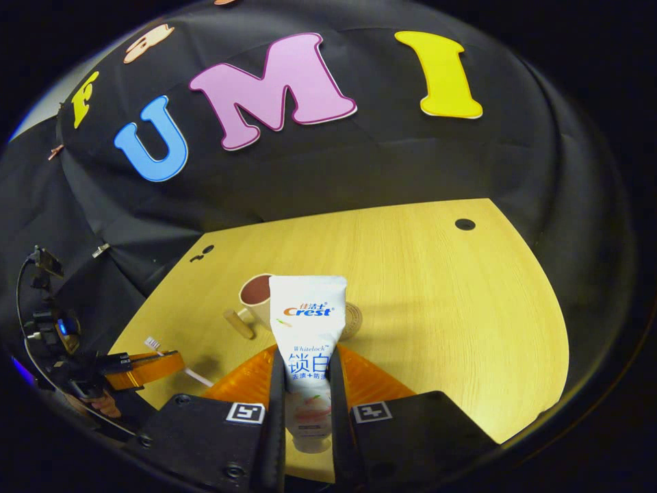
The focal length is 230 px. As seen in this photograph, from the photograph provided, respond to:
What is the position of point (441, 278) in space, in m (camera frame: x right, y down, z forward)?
(0.206, 0.063, 0.360)

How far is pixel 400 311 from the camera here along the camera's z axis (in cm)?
33.2

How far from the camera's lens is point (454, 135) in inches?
16.32

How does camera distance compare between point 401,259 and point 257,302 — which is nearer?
point 257,302

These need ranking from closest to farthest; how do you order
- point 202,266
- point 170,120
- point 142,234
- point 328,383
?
point 328,383
point 170,120
point 202,266
point 142,234

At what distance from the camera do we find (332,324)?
12.4 cm

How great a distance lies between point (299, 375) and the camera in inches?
4.07

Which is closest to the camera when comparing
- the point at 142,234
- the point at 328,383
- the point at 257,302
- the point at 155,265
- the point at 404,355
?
the point at 328,383

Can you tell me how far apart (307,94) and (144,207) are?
0.805 m

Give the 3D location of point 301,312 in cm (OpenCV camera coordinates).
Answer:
(-1.6, 4.5, 12.6)

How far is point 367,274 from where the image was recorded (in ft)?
1.400

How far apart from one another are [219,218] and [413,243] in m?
0.671

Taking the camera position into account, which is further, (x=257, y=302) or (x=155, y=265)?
(x=155, y=265)

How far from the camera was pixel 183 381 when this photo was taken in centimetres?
28.4

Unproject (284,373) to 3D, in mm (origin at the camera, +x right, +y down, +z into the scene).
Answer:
(-22, 78, 100)

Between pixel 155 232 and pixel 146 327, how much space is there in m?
0.540

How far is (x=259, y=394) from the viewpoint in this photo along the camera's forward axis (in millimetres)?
74

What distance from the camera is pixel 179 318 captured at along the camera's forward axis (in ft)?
1.488

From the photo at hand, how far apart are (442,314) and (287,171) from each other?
535 mm

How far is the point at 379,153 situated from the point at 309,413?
1.879ft

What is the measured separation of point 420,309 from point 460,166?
438 mm

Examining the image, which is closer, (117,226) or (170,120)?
(170,120)

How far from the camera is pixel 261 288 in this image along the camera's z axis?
0.367 metres
